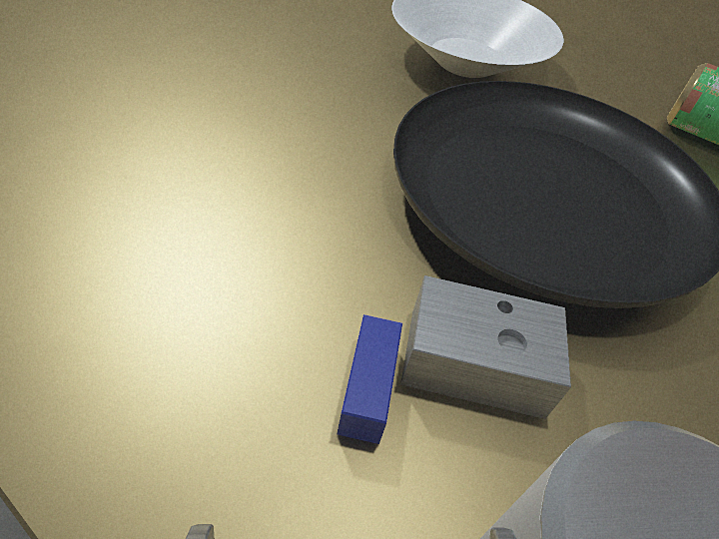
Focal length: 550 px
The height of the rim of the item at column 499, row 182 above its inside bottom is 0.02 m.
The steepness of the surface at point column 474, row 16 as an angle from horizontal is 39 deg.
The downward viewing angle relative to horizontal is 48 deg.
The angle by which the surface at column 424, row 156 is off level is 24 deg.
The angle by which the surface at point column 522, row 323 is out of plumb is 90 deg.
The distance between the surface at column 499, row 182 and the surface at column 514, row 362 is 0.17 m.
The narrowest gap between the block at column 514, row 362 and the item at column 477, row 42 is 0.23 m.
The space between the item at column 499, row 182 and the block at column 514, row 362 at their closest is 0.01 m.
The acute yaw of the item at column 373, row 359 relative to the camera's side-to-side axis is 80 deg.
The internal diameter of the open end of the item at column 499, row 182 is 0.22 m.
